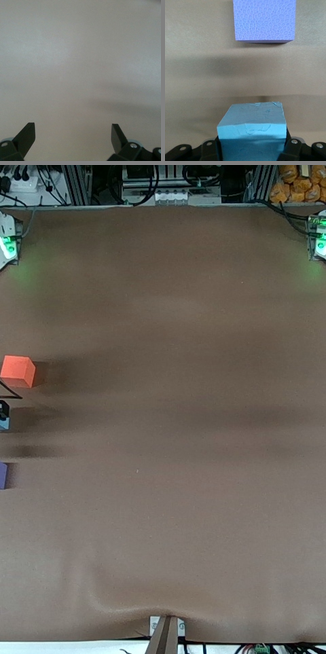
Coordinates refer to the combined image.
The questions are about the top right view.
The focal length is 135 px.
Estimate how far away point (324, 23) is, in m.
0.171
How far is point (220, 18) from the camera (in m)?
0.177
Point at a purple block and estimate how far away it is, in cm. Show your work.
Pixel: (264, 21)
Endpoints: (234, 21), (295, 21)
Size in pixels = 295 - 234 = 61 px
Real size ≈ 5.6 cm
Distance from the camera = focal length · real size / size in pixels = 135 · 5.6 / 61 = 12.4 cm
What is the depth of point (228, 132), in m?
0.114
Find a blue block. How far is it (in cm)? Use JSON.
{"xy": [252, 132], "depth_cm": 11.4}
